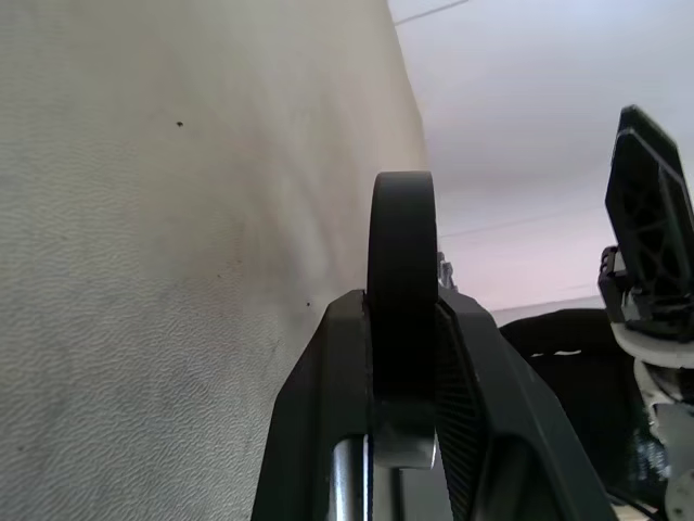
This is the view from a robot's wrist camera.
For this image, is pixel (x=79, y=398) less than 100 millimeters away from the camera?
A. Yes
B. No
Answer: A.
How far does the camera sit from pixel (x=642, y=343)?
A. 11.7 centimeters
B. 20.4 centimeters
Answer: B.
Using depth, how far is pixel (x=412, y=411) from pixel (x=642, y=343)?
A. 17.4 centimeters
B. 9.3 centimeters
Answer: A.
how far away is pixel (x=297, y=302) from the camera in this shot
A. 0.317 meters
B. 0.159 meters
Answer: B.
